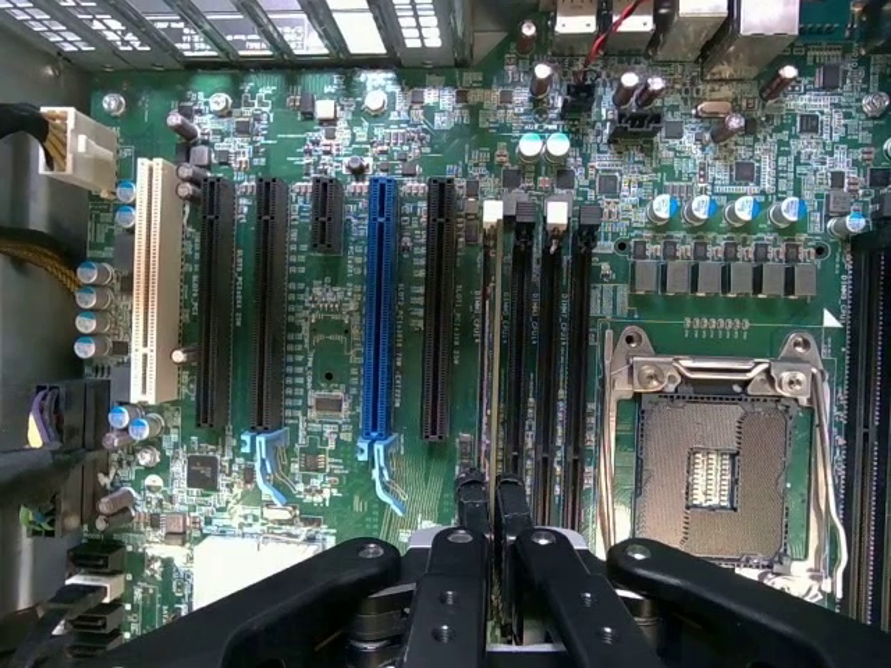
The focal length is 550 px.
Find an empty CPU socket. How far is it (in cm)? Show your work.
Position in the image: (723, 466)
Edges: (640, 474), (780, 482)
Size in pixels = √((780 − 640)² + (482 − 474)²) = 140 px
Real size ≈ 4.7 cm
Depth = focal length × real size / size in pixels = 550 × 4.7 / 140 = 18.5 cm
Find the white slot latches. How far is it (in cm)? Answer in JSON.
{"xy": [493, 215], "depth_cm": 17.5}
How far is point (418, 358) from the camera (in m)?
0.196
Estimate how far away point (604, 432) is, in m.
0.189
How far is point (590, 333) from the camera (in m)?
0.190
